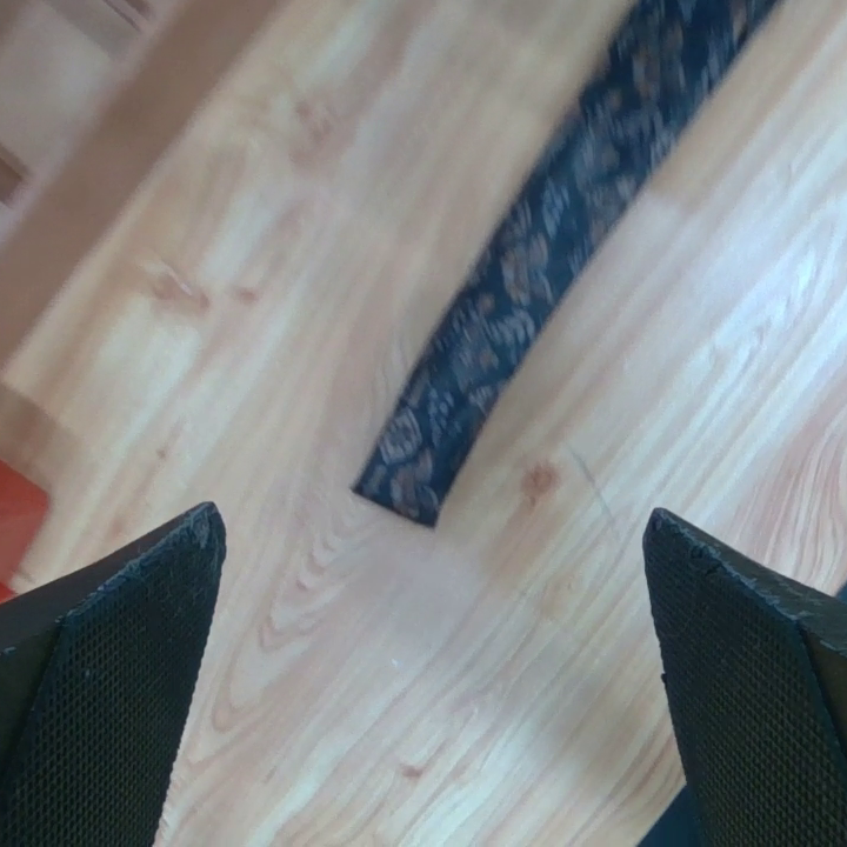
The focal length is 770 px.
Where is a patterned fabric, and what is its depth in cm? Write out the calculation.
Location: (678, 39)
Edge pixels: (510, 210), (588, 261)
Apparent size = √((588 - 510)² + (261 - 210)²) = 93 px
Physical size ≈ 3.6 cm
Distance from the camera = focal length × physical size / apparent size = 770 × 3.6 / 93 = 29.8 cm
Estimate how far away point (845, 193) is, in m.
0.282
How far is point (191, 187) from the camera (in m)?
0.318
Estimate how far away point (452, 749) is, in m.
0.313
